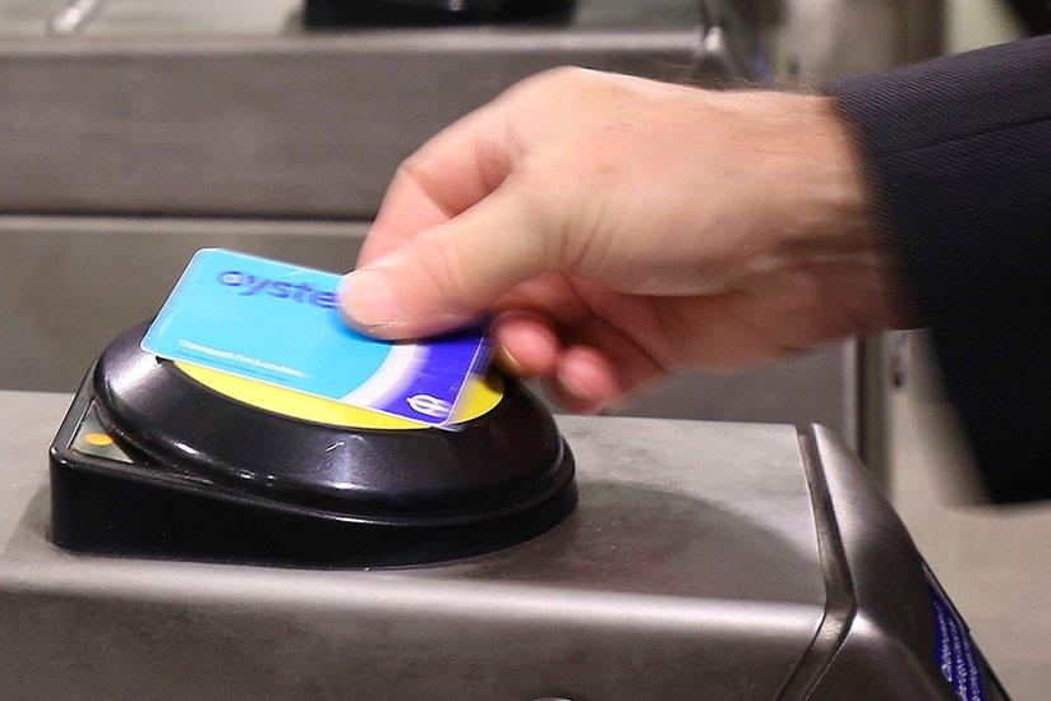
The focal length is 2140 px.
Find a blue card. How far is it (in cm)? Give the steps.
Location: (305, 340)
Edges: (170, 299), (464, 383)
Span in the image = sqrt((464 - 170)^2 + (383 - 299)^2) = 306 px
Real span: about 8.3 cm
Distance from the camera = focal length * real span / span in the image = 2140 * 8.3 / 306 = 58.0 cm
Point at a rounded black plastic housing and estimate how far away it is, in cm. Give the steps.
Location: (294, 478)
Edges: (52, 462), (574, 493)
Span in the image = sqrt((574 - 52)^2 + (493 - 462)^2) = 523 px
Real span: about 13.6 cm
Distance from the camera = focal length * real span / span in the image = 2140 * 13.6 / 523 = 55.6 cm
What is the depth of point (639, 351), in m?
0.73
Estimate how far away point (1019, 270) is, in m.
0.59
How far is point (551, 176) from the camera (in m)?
0.62
